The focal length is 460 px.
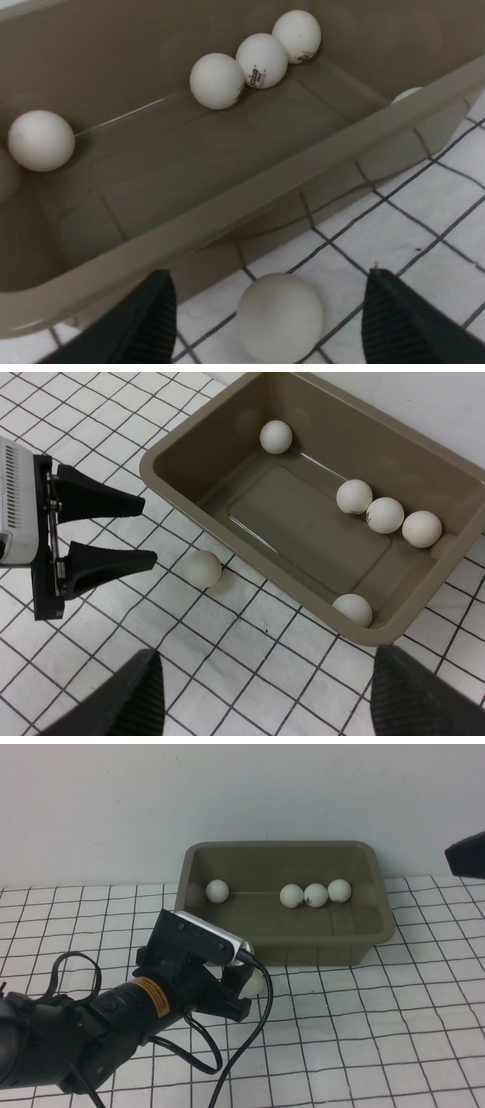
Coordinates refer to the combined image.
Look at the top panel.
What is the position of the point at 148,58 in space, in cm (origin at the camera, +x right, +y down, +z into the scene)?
(-7.0, -9.1, 34.2)

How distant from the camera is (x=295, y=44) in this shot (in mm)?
374

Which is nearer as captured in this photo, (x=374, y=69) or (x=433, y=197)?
(x=433, y=197)

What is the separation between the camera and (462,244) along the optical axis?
0.266 m

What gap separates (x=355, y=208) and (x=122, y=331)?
223 mm

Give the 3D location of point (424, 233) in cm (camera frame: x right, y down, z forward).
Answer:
(11.1, 3.1, 27.3)

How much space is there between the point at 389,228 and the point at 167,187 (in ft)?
0.484

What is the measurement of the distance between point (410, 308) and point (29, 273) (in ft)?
0.568

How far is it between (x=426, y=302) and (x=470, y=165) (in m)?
0.246

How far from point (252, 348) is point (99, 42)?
0.733 ft

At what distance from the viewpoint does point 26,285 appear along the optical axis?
19.3cm

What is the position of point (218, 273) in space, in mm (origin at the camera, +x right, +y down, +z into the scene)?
(-13, 49, 243)

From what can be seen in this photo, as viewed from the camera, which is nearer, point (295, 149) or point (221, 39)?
point (295, 149)

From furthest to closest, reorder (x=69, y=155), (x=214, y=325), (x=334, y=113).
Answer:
(x=334, y=113), (x=69, y=155), (x=214, y=325)

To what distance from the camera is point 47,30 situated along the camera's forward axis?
294 millimetres

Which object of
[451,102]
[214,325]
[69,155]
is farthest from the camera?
[69,155]

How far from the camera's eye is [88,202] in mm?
305

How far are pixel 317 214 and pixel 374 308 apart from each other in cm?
15.5

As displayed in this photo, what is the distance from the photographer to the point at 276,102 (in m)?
0.369

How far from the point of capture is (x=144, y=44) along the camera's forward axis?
1.097 feet

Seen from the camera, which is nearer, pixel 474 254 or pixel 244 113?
pixel 474 254

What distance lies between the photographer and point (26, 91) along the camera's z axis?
0.308 m

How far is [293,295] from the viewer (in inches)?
8.60
